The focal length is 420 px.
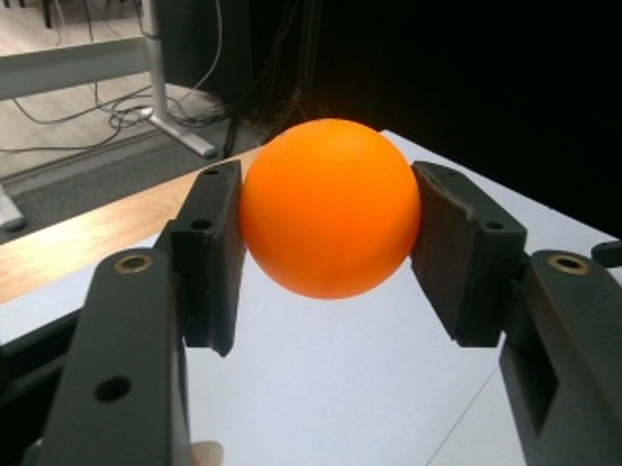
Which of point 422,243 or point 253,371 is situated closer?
point 422,243

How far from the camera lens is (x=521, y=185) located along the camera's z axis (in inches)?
48.12

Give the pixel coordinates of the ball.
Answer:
(329, 206)

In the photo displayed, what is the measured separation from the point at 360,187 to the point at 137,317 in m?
0.05

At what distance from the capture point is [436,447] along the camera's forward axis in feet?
0.91

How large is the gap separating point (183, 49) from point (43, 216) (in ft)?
3.19

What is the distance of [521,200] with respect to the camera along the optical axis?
0.53 meters

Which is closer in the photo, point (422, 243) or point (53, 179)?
point (422, 243)

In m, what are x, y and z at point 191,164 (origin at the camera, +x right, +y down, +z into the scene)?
(-0.513, -0.295, 1.791)

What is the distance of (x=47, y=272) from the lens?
0.38m

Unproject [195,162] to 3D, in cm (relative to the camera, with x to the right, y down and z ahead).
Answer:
(-50.2, -30.7, 181.3)

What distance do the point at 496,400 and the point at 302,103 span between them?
4.819ft

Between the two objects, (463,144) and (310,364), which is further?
(463,144)

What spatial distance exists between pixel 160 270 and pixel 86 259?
14.83 inches

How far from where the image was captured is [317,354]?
320 millimetres

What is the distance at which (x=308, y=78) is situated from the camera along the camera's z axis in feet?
5.15

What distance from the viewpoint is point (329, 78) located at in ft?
5.30

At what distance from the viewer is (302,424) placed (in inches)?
10.93
